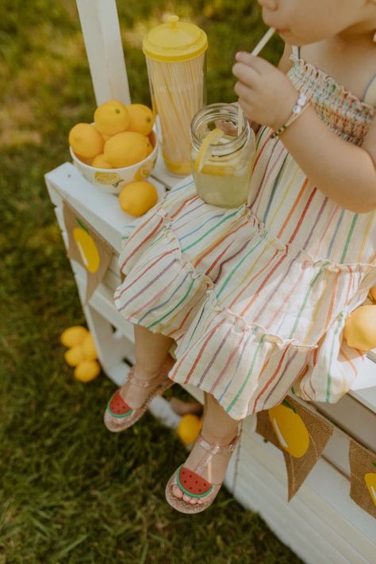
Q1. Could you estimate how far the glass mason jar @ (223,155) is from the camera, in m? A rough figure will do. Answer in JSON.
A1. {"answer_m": 1.13}

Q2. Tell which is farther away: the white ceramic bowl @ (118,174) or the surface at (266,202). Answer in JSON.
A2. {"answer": "white ceramic bowl @ (118,174)"}

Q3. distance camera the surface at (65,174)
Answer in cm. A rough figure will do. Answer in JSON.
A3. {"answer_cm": 144}

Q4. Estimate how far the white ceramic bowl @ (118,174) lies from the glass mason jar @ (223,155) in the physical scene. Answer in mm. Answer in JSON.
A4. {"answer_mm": 265}

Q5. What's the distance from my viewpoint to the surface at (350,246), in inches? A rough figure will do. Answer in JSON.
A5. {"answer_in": 45}

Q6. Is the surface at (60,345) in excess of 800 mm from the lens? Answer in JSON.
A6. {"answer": true}

